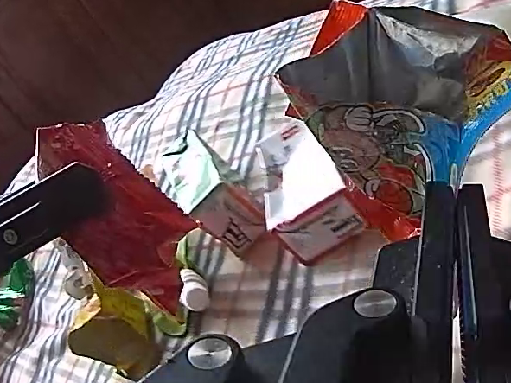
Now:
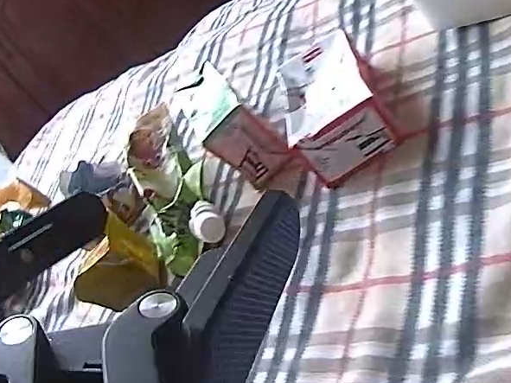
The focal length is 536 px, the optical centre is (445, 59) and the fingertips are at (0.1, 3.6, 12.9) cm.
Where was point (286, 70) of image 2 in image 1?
[266, 146]
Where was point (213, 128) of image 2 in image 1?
[197, 202]
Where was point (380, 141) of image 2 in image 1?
[352, 225]
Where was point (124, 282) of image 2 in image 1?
[114, 335]
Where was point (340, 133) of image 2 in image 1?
[314, 218]
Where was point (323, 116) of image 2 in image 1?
[299, 203]
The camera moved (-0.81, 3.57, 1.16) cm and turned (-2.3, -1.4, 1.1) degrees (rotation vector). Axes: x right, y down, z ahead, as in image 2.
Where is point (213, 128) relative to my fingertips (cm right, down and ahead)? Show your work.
Match in image 1: (197, 202)
Lens distortion: too large to triangulate
Depth ≈ 26.5 cm
Right of the camera ≈ -12.3 cm
Down from the camera ≈ 3.7 cm
Offset = (right, down, depth) - fingertips = (-12.3, 3.7, 26.5) - (0.1, 3.6, 12.9) = (-12.4, 0.1, 13.6) cm
Between the fingers? no
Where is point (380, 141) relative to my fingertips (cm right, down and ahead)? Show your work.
Match in image 1: (352, 225)
Lens distortion: too large to triangulate
Depth ≈ 25.4 cm
Right of the camera = (x - centre x) × depth / focal length = (380 - 445) × 25.4 / 536 = -3.1 cm
Down from the camera = (y - centre y) × depth / focal length = (141 - 59) × 25.4 / 536 = 3.9 cm
Offset = (right, down, depth) - fingertips = (-3.1, 3.9, 25.4) - (0.1, 3.6, 12.9) = (-3.2, 0.3, 12.5) cm
Between the fingers? no
